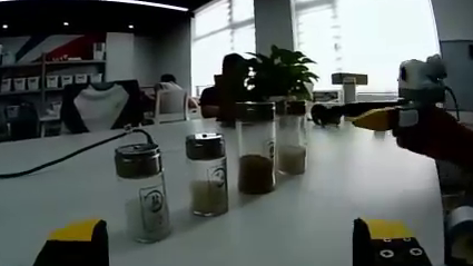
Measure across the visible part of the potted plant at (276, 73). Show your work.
True size ≈ 28.9 cm
Edges: (249, 73), (312, 73)
Apparent size = 312 − 249 = 63 px
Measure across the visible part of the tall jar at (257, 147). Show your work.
True size ≈ 4.6 cm
Edges: (238, 148), (274, 147)
Apparent size = √((274 − 238)² + (148 − 147)²) = 36 px
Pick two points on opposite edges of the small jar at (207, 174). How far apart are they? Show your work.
True size ≈ 3.8 cm
Edges: (191, 176), (226, 173)
Apparent size = √((226 − 191)² + (176 − 173)²) = 35 px
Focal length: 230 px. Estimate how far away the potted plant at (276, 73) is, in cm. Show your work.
Depth = focal length × true size / apparent size = 230 × 28.9 / 63 = 105.5 cm
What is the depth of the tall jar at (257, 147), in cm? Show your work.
Depth = focal length × true size / apparent size = 230 × 4.6 / 36 = 29.4 cm
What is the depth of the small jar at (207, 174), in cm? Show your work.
Depth = focal length × true size / apparent size = 230 × 3.8 / 35 = 25.0 cm
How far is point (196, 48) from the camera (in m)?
4.261
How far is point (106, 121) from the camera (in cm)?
107.0
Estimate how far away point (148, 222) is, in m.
0.185
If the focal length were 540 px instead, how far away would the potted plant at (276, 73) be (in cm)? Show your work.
Depth = focal length × true size / apparent size = 540 × 28.9 / 63 = 247.7 cm
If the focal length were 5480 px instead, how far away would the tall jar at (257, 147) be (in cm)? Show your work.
Depth = focal length × true size / apparent size = 5480 × 4.6 / 36 = 700.2 cm
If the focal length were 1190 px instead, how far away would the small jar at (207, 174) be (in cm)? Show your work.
Depth = focal length × true size / apparent size = 1190 × 3.8 / 35 = 129.2 cm
